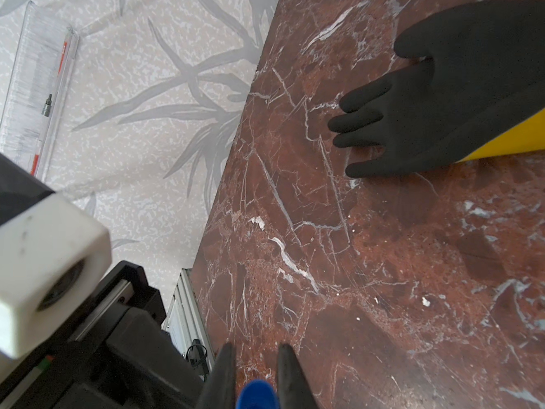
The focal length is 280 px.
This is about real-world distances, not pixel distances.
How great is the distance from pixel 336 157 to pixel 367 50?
0.117m

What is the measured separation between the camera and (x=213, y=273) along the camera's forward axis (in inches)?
21.82

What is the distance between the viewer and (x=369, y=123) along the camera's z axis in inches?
10.38

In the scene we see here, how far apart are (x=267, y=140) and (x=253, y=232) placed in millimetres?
146

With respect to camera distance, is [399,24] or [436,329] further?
[399,24]

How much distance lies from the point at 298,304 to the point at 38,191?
29.4 centimetres

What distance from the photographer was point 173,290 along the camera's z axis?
73.3cm

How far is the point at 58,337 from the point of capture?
0.387ft

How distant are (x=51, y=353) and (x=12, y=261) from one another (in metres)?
0.077

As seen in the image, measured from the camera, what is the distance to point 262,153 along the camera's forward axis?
0.481m

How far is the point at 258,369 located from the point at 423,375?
8.76 inches

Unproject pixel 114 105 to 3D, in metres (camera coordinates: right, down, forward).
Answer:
(-0.322, -0.187, 0.539)

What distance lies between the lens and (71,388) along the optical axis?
0.105 m

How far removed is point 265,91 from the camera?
1.694ft

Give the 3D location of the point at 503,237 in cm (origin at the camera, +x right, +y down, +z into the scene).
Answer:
(14.6, 2.0, 18.8)

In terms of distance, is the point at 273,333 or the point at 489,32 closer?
the point at 489,32

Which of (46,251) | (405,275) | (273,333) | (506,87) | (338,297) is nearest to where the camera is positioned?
(46,251)

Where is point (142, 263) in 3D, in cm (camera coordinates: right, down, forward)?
(-32.2, 13.5, 67.3)

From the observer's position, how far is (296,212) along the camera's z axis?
14.50 inches

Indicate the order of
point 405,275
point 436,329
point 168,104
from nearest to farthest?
point 436,329 < point 405,275 < point 168,104

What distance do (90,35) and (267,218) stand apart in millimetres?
458

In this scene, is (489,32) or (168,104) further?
(168,104)

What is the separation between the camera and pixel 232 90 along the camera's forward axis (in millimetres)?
625
